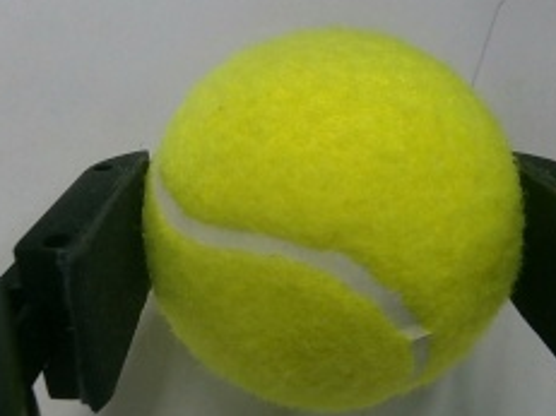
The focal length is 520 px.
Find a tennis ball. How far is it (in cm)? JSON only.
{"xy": [330, 215], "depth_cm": 6.9}
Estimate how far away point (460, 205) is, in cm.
7.3
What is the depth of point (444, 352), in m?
0.079
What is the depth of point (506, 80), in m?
0.183
